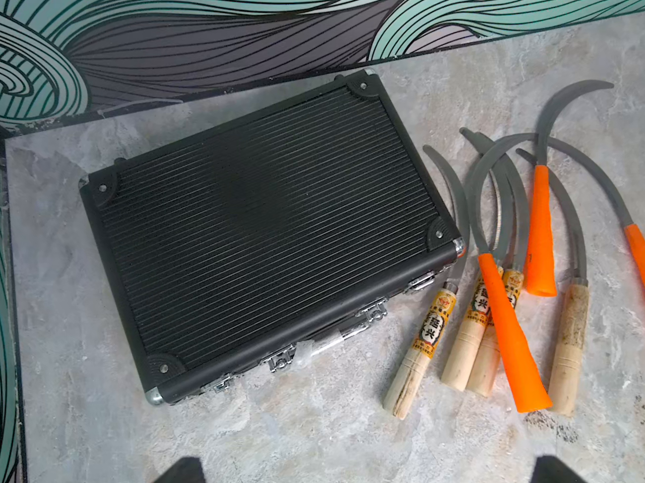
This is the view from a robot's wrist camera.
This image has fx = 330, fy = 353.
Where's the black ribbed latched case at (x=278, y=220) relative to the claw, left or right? left
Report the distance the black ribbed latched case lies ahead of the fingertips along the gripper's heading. 0.228 meters
